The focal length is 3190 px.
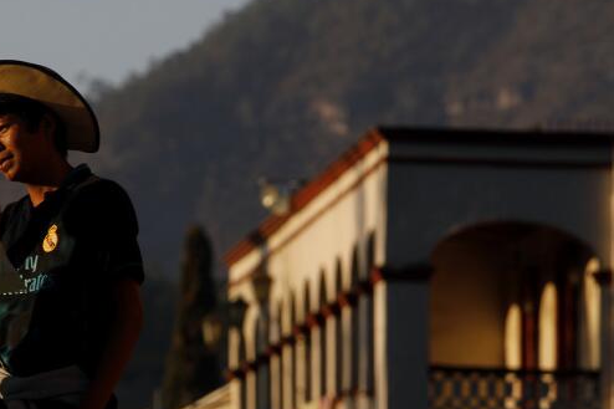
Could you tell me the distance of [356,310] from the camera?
45425 millimetres

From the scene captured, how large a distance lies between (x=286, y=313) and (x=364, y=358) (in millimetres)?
7953

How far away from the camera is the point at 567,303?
45646 mm

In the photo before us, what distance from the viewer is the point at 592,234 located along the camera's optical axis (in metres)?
43.4

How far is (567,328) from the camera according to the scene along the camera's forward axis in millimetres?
45445

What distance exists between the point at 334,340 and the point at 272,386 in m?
7.00

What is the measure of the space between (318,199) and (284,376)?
5.34 m

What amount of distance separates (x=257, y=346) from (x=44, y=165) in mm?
46394

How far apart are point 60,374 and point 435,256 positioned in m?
39.2

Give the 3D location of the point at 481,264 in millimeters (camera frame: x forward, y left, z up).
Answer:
(48165, -2630, -900)

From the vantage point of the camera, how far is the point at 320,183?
156ft

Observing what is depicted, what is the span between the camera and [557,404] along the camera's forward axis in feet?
144

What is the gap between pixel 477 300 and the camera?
48332 mm

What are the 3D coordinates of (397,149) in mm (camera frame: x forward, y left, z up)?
(43489, -1224, 742)

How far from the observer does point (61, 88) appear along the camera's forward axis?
9.04 meters

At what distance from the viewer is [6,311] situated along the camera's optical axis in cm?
897

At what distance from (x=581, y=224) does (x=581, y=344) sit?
237 cm

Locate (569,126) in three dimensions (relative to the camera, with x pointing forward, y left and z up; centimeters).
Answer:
(5082, -417, 124)
